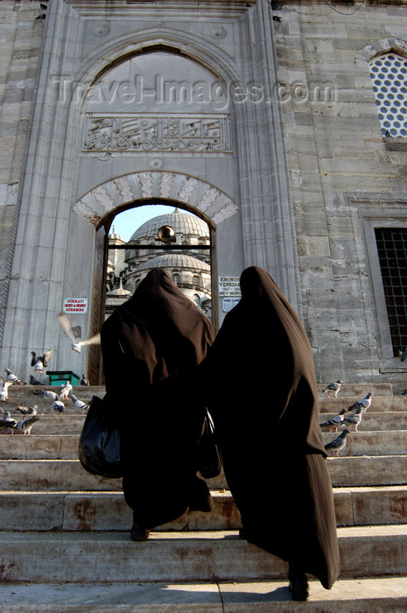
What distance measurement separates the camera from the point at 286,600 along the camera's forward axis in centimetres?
211

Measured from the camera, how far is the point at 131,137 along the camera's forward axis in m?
8.48

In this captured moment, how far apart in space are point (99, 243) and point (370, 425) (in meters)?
5.42

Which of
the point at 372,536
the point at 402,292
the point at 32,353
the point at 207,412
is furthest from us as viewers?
the point at 402,292

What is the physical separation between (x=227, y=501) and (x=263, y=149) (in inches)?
265

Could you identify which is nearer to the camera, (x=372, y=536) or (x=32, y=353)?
(x=372, y=536)

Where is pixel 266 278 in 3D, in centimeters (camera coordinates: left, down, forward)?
(-33, -15, 260)

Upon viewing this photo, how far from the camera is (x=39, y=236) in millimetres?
7684

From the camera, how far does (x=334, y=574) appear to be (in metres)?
2.12

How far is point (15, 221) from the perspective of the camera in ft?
25.5

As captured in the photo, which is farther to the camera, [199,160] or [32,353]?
[199,160]

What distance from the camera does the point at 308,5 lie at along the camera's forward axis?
9.80 m

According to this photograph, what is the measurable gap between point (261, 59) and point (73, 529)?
850 cm

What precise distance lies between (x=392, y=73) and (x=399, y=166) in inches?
90.2

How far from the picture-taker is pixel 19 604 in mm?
2029

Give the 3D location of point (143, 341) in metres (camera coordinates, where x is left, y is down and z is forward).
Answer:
(0.35, 0.21, 2.84)

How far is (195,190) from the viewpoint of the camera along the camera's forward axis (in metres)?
8.25

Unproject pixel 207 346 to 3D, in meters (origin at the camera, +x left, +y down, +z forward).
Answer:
(-0.03, 0.24, 2.98)

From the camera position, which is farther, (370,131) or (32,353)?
(370,131)

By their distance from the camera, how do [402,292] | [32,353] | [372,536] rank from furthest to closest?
1. [402,292]
2. [32,353]
3. [372,536]

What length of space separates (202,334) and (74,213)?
5.77m

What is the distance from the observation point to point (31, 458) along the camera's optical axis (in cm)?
393

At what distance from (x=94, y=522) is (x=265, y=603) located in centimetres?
123
